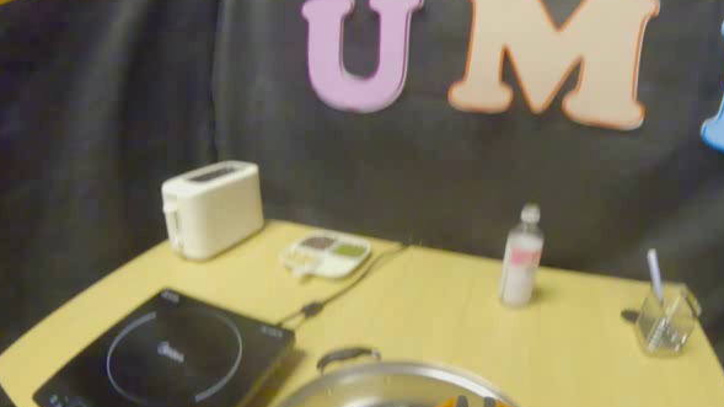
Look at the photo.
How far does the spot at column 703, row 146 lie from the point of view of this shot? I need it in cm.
Looks like 52.0 centimeters.
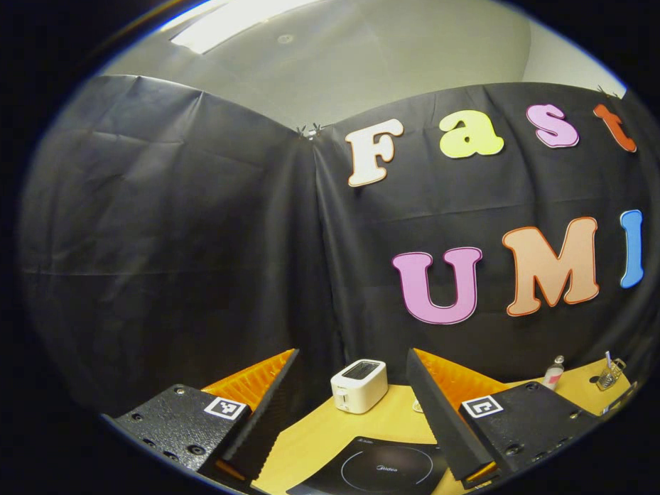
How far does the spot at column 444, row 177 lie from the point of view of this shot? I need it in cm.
Looks like 61.2 centimeters.
